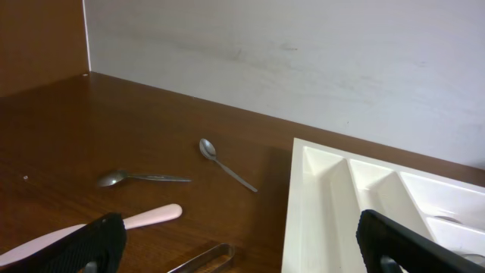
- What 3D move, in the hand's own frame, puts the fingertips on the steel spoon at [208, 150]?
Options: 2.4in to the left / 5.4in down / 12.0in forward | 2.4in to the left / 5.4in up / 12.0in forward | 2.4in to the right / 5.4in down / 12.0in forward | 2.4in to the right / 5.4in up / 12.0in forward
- 2.4in to the left / 5.4in down / 12.0in forward
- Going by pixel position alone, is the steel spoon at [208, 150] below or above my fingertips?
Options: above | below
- above
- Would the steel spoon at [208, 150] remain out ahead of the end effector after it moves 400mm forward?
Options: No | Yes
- No
